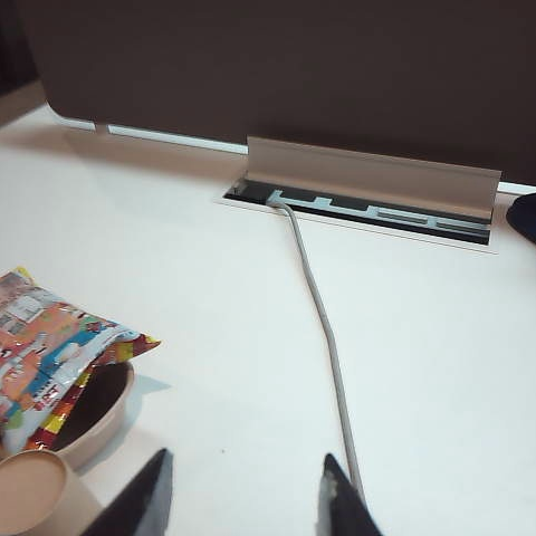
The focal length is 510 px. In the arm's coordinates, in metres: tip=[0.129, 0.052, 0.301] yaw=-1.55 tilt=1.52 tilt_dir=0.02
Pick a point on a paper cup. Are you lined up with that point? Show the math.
Paper cup: pixel (22, 494)
Spot straight below the gripper: below the image
Gap right in the image ≈ -0.162 m
Gap up in the image ≈ 0.107 m
Image right, in the arm's axes = (cos(yaw), sin(yaw)) = (cos(-1.55), sin(-1.55)) = (0.021, -1.000)
Image up, in the arm's axes = (-sin(yaw), cos(yaw)) = (1.000, 0.021)
Move = gap right × image right + gap up × image up = -0.162 × (0.021, -1.000) + 0.107 × (1.000, 0.021) = (0.104, 0.164) m
Goal = tip + move = (0.129, 0.052) + (0.104, 0.164) = (0.233, 0.216) m
Distance to move = √(0.104² + 0.164²) = 0.194 m
Lined up (within 0.02 m)? 0.194 ≥ 0.02, so no
